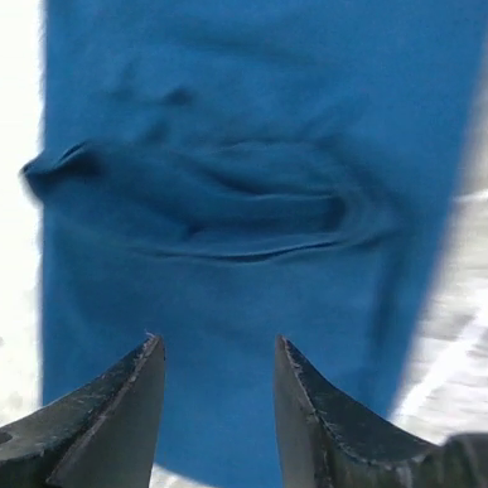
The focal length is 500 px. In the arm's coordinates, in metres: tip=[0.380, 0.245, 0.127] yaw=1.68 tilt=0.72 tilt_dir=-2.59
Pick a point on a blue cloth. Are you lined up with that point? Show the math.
Blue cloth: pixel (245, 173)
Spot straight below the gripper: (303, 276)
Gap right in the picture: about -0.031 m
Gap up in the picture: about 0.051 m
Picture right, in the arm's axes = (cos(yaw), sin(yaw)) = (cos(1.68), sin(1.68)) = (-0.109, 0.994)
Picture up, in the arm's axes = (-sin(yaw), cos(yaw)) = (-0.994, -0.109)
Move = gap right * picture right + gap up * picture up = -0.031 * (-0.109, 0.994) + 0.051 * (-0.994, -0.109) = (-0.047, -0.036) m
Goal = tip + move = (0.380, 0.245) + (-0.047, -0.036) = (0.333, 0.209) m
Length of the move = sqrt((-0.047)^2 + (-0.036)^2) = 0.059 m
Lined up (within 0.02 m)? 0.059 >= 0.02, so no
